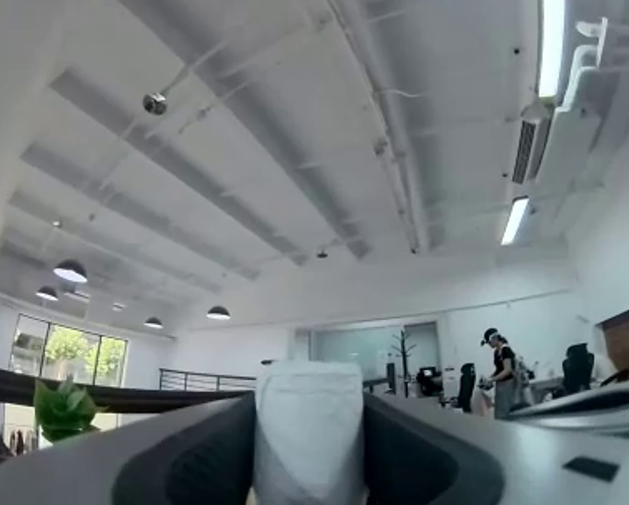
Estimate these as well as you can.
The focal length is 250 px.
The spot at pixel column 375, row 85 or the spot at pixel column 350, row 49: which one is nearer the camera?
A: the spot at pixel column 350, row 49
B: the spot at pixel column 375, row 85
A: the spot at pixel column 350, row 49
The spot at pixel column 153, row 199 or the spot at pixel column 302, row 155: which one is nearer the camera?
A: the spot at pixel column 153, row 199
B: the spot at pixel column 302, row 155
B: the spot at pixel column 302, row 155
The spot at pixel column 413, row 162 or the spot at pixel column 403, row 289: which one is nearer the camera?
A: the spot at pixel column 413, row 162
B: the spot at pixel column 403, row 289
A: the spot at pixel column 413, row 162
Estimate depth: the spot at pixel column 167, row 195.
A: 5.46 metres
B: 3.65 metres
B: 3.65 metres
